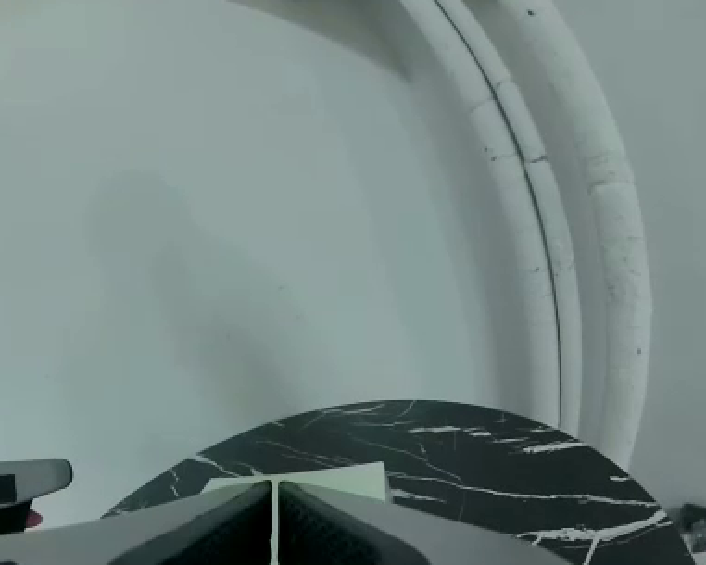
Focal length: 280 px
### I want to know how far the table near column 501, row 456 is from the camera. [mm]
Around 299 mm.

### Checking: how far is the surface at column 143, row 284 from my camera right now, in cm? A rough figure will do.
About 48 cm.

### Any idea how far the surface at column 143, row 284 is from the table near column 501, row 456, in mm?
Just about 675 mm.

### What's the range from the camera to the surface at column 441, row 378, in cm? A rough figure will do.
It's about 79 cm away.

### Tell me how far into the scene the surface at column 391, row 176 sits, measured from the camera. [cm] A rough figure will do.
78 cm.

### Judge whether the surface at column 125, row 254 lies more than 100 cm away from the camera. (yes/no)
No

